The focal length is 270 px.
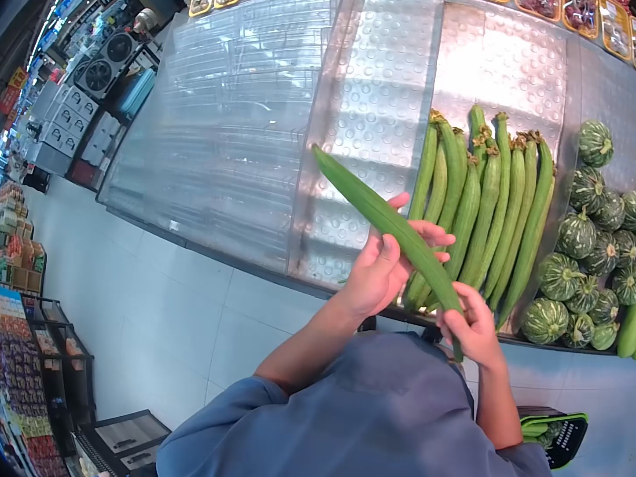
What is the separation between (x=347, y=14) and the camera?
495 mm

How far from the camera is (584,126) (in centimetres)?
30.9

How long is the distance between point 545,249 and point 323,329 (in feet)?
1.705

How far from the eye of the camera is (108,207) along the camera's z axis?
119.0 centimetres

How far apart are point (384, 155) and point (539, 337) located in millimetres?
563

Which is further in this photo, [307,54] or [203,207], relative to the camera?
[203,207]

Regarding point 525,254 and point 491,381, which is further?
point 525,254

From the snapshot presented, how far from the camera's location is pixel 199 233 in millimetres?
835

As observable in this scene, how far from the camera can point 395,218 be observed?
285 mm

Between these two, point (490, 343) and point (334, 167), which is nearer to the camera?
point (334, 167)

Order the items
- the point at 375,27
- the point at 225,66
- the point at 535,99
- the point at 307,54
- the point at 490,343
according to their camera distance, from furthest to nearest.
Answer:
1. the point at 225,66
2. the point at 307,54
3. the point at 375,27
4. the point at 535,99
5. the point at 490,343

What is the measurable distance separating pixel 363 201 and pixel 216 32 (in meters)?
0.806

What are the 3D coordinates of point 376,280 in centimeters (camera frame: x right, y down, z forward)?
(6.7, 5.0, 30.8)

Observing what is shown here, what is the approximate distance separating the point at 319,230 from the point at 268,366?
1.218ft

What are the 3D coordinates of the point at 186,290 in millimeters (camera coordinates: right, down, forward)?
(-1038, 404, 1919)

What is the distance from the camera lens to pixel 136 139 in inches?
37.04

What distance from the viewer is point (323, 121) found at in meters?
0.607

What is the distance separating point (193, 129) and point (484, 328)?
2.984 feet

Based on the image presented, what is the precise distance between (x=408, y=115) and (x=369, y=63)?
0.513ft

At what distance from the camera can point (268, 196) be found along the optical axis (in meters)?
0.694

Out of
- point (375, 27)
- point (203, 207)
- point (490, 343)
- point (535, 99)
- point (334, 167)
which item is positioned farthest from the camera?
point (203, 207)

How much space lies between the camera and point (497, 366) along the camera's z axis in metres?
0.316

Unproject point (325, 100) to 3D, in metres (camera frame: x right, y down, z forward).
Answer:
(0.009, -0.323, 0.576)
